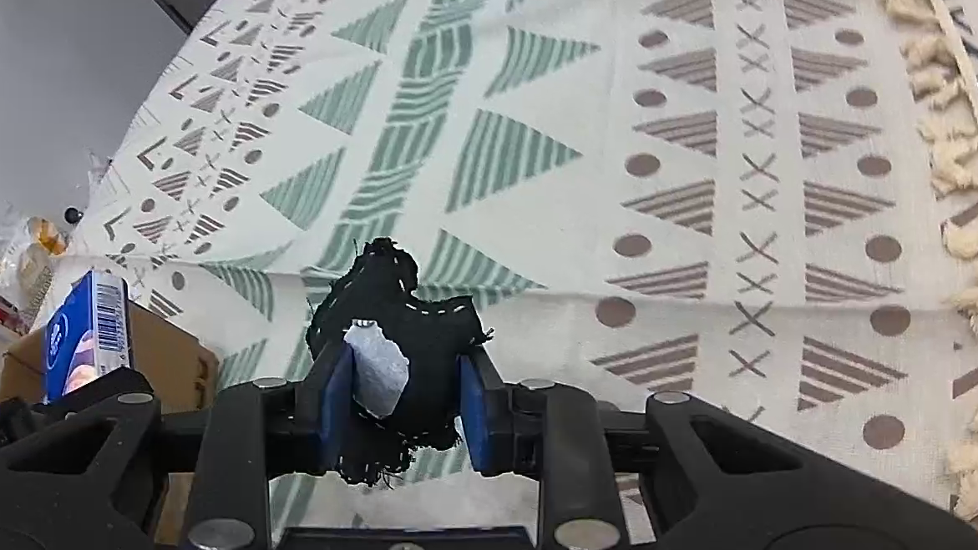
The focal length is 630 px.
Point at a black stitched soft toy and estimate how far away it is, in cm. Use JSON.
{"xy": [409, 342], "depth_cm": 14.0}
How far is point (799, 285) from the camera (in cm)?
22.6
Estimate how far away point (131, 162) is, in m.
0.627
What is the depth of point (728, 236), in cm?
26.0
